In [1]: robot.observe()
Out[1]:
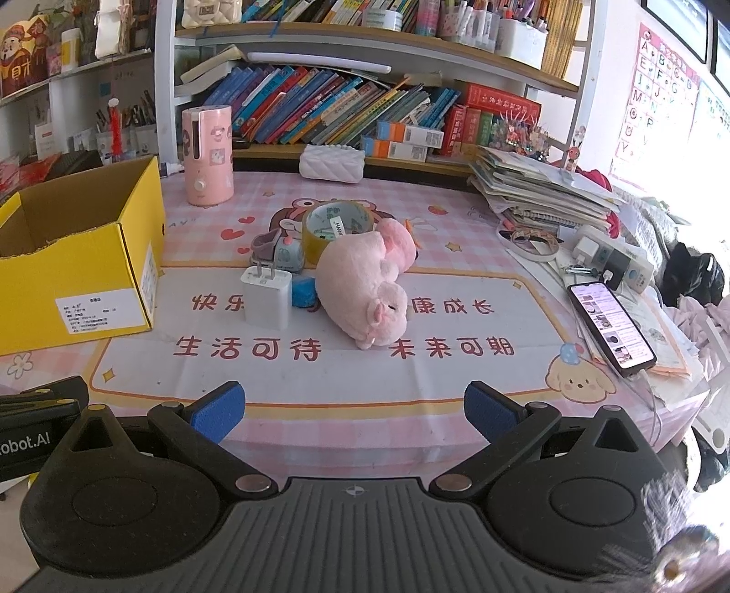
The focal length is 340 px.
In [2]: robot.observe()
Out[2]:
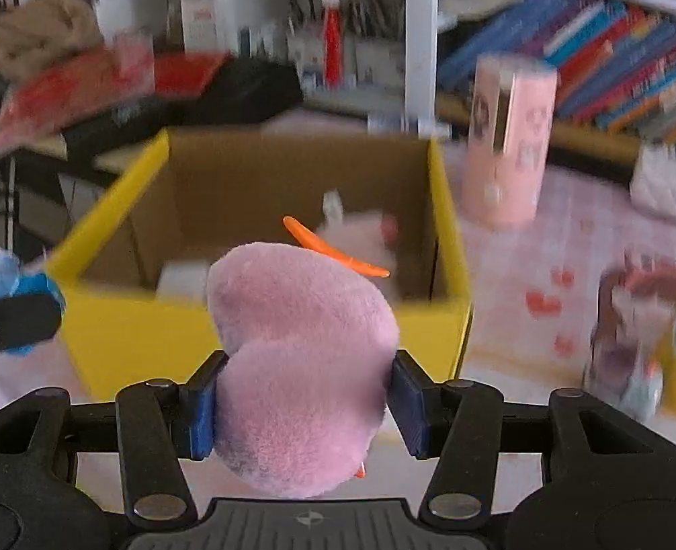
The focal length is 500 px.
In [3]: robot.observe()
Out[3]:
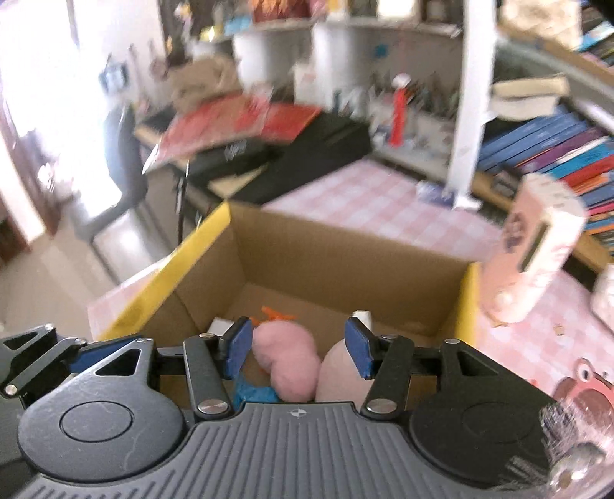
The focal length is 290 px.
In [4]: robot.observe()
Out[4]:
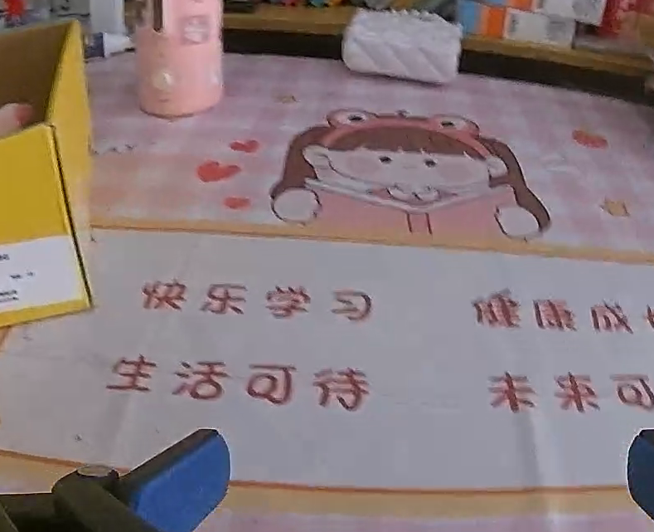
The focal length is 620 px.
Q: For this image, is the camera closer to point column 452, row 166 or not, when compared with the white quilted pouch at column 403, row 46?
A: Yes.
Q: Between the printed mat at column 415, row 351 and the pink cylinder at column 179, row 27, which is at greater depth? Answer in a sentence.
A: The pink cylinder sits farther back.
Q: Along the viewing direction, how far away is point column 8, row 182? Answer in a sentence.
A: Point column 8, row 182 sits about 27.9 cm away.
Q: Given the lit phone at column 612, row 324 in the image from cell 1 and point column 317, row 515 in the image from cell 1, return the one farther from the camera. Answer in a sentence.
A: The lit phone at column 612, row 324 in the image from cell 1 is further.
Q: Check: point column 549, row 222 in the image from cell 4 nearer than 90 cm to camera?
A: Yes.
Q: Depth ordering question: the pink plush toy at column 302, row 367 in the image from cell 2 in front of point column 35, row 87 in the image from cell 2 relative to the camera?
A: Yes.
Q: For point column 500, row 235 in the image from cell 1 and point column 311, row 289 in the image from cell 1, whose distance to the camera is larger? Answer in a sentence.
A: Point column 500, row 235 in the image from cell 1 is farther.
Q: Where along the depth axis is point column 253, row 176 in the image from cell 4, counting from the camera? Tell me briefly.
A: Roughly 46.7 cm.
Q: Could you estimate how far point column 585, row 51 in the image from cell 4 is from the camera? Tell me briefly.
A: 67.8 cm from the camera.
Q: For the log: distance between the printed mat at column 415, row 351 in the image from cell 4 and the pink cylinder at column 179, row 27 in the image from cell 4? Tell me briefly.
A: Just about 35.4 cm.
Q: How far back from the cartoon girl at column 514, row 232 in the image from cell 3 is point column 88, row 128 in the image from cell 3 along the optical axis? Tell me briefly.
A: Looks like 159.7 cm.
